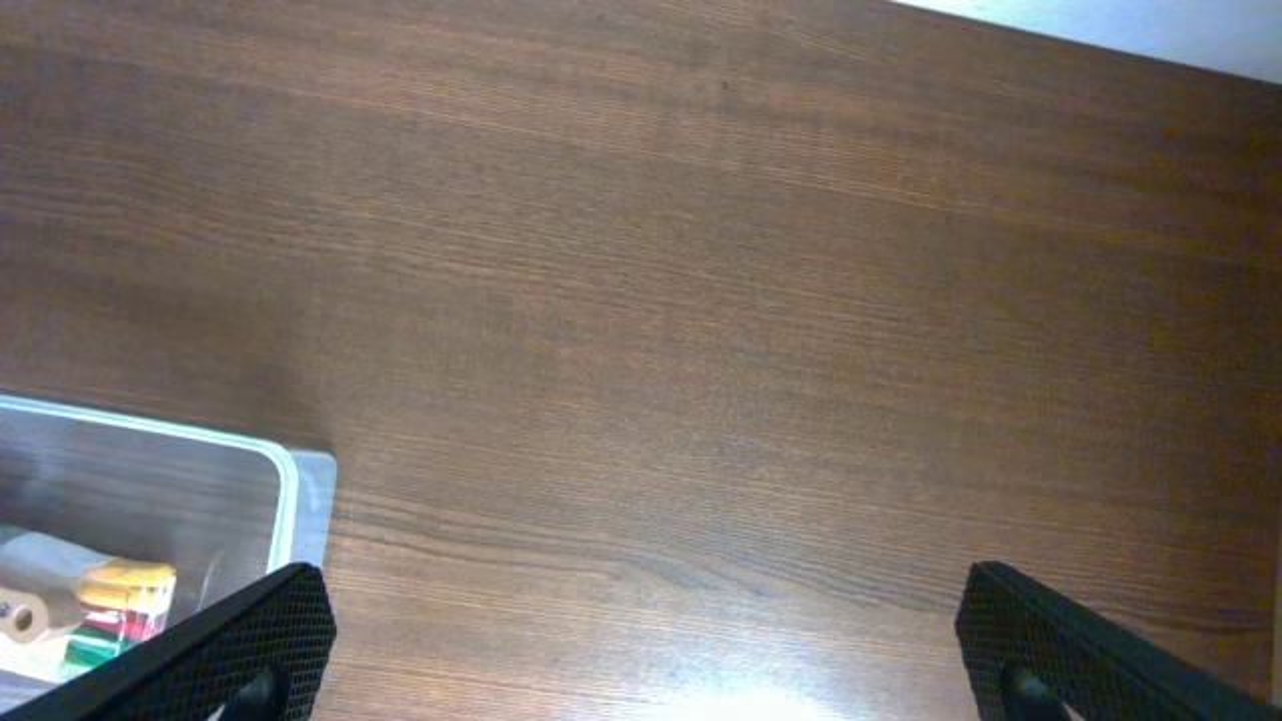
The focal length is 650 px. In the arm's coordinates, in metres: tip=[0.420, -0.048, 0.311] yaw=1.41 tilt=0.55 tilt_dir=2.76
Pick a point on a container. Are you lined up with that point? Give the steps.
Container: at (207, 501)
Spot straight below the gripper: (568, 466)
Gap right in the picture ≈ -0.214 m
Gap up in the picture ≈ -0.022 m
Picture right, in the arm's axes = (cos(yaw), sin(yaw)) = (cos(1.41), sin(1.41)) = (0.160, 0.987)
Picture up, in the arm's axes = (-sin(yaw), cos(yaw)) = (-0.987, 0.160)
Move = gap right × picture right + gap up × picture up = -0.214 × (0.160, 0.987) + (-0.022) × (-0.987, 0.160) = (-0.013, -0.215) m
Goal = tip + move = (0.420, -0.048) + (-0.013, -0.215) = (0.407, -0.263) m
Distance to move = √((-0.013)² + (-0.215)²) = 0.215 m
Lined up (within 0.02 m)? 0.215 ≥ 0.02, so no
